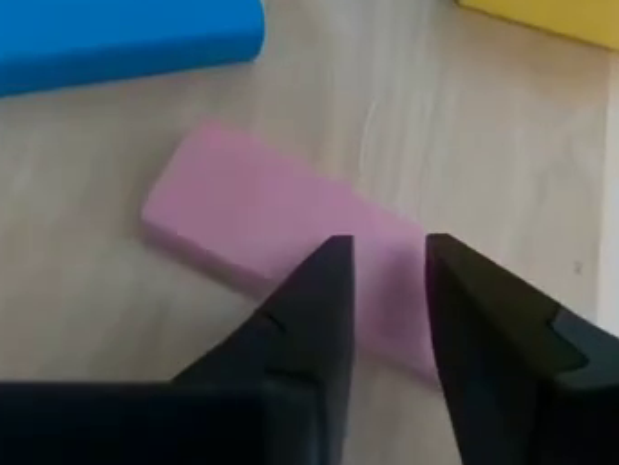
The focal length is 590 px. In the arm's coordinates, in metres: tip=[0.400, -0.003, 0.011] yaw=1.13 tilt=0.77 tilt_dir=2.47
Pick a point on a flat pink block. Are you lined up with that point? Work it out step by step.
Flat pink block: at (268, 232)
Where the gripper would land if lowered straight down: (365, 269)
Offset right in the image: about -0.020 m
Offset up in the image: about 0.006 m
Image right, in the arm's axes = (cos(yaw), sin(yaw)) = (cos(1.13), sin(1.13)) = (0.427, 0.904)
Image up, in the arm's axes = (-sin(yaw), cos(yaw)) = (-0.904, 0.427)
Move = offset right * image right + offset up * image up = -0.020 * (0.427, 0.904) + 0.006 * (-0.904, 0.427) = (-0.014, -0.016) m
New position = tip + move = (0.400, -0.003) + (-0.014, -0.016) = (0.386, -0.019) m
Distance to move = sqrt((-0.014)^2 + (-0.016)^2) = 0.021 m
Lined up (within 0.02 m)? 0.021 >= 0.02, so no
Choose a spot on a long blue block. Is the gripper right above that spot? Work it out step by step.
Long blue block: at (55, 17)
Where the gripper would land if lowered straight down: (365, 269)
Offset right in the image: about -0.063 m
Offset up in the image: about 0.043 m
Image right, in the arm's axes = (cos(yaw), sin(yaw)) = (cos(1.13), sin(1.13)) = (0.427, 0.904)
Image up, in the arm's axes = (-sin(yaw), cos(yaw)) = (-0.904, 0.427)
Move = offset right * image right + offset up * image up = -0.063 * (0.427, 0.904) + 0.043 * (-0.904, 0.427) = (-0.066, -0.039) m
New position = tip + move = (0.400, -0.003) + (-0.066, -0.039) = (0.334, -0.042) m
Distance to move = sqrt((-0.066)^2 + (-0.039)^2) = 0.077 m
Lined up (within 0.02 m)? 0.077 >= 0.02, so no
